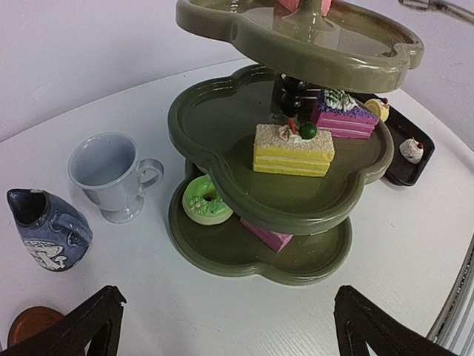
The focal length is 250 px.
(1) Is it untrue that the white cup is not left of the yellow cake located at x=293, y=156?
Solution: yes
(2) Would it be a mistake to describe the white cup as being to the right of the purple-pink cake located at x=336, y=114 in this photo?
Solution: yes
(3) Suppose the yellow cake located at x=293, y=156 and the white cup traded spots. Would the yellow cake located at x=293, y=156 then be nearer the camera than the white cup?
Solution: no
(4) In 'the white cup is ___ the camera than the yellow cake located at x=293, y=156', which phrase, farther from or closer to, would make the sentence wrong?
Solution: closer to
